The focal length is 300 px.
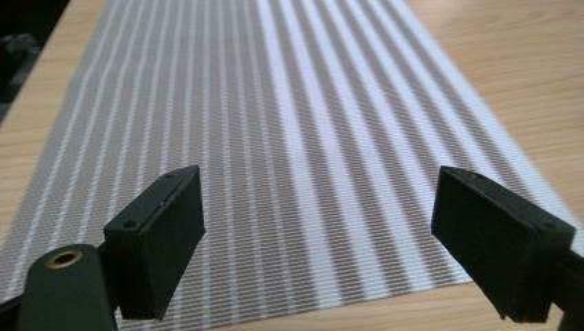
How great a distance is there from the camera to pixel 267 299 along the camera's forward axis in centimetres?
13.7

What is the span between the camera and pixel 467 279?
144mm

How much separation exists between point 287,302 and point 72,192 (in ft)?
0.442

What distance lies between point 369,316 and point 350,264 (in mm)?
24

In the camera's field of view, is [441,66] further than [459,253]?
Yes

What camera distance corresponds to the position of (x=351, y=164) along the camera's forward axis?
0.183 m

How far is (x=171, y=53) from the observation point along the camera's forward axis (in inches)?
9.66

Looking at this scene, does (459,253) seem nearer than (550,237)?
No

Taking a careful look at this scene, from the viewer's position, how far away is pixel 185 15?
0.281m

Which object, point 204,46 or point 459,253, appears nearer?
point 459,253

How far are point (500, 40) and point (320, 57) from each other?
0.170 meters

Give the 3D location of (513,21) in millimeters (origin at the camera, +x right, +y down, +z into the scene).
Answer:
(215, -141, 289)

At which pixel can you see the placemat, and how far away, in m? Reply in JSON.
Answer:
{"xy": [276, 138], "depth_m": 0.194}

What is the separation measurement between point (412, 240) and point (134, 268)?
5.25 inches

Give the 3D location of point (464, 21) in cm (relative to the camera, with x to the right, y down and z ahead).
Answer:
(16.7, -14.0, 28.7)

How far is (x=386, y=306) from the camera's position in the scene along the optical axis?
0.137 m

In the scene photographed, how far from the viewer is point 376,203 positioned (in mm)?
168

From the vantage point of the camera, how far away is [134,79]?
0.225m
